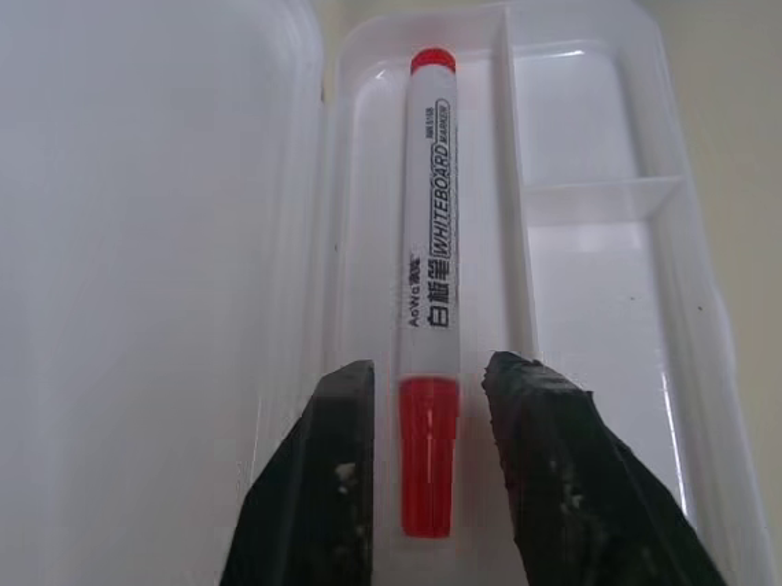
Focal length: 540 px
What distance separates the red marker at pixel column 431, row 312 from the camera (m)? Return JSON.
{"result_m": 0.130}
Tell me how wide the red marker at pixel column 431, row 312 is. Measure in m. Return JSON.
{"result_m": 0.013}
